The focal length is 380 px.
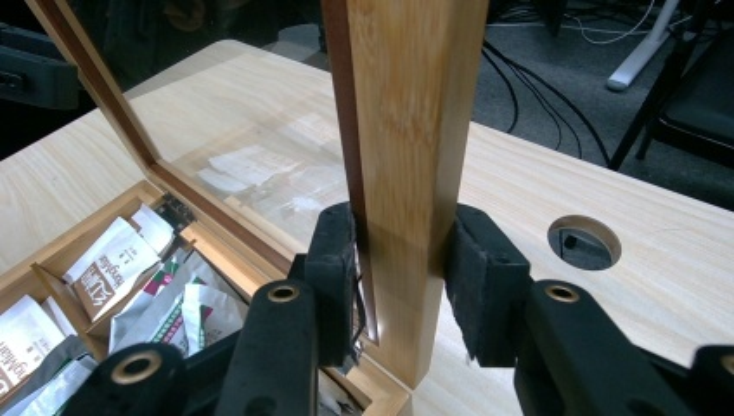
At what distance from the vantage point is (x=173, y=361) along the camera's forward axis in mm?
59

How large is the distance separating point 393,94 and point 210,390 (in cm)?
6.0

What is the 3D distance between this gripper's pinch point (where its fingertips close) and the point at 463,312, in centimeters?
3.4

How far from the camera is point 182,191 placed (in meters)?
0.24

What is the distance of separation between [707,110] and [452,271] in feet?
2.74

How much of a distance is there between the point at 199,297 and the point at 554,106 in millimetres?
1451

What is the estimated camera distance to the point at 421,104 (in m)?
0.07

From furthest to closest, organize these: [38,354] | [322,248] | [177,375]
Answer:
[38,354]
[322,248]
[177,375]

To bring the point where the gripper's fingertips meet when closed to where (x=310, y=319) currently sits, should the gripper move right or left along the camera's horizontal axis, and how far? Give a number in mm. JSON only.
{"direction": "left", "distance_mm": 18}

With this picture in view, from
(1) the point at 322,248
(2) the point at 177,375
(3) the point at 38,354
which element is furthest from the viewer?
(3) the point at 38,354

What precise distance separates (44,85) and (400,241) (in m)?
0.20

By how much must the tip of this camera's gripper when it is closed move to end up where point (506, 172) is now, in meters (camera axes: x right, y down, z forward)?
(0.115, -0.038, 0.220)

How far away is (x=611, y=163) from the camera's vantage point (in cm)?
83.0

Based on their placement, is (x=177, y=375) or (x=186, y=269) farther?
(x=186, y=269)

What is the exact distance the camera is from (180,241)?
0.23m

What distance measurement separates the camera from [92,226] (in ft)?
0.79

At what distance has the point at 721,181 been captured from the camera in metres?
1.05

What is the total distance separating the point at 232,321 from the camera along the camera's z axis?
0.665ft

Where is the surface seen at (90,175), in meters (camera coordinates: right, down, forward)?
(-0.288, -0.033, 0.391)

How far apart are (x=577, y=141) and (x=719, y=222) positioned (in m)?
1.07

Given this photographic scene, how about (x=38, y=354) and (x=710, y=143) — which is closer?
(x=38, y=354)

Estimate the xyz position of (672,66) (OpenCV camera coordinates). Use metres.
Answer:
(0.564, -0.259, 0.688)

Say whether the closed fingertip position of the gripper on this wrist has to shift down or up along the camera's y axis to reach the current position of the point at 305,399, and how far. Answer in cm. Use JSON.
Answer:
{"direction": "down", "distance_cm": 1.8}

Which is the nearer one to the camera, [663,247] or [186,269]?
[186,269]

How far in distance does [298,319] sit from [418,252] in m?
0.04

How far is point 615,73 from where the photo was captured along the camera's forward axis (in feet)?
4.52

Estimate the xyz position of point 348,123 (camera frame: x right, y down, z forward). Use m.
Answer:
(-0.004, -0.017, 0.078)
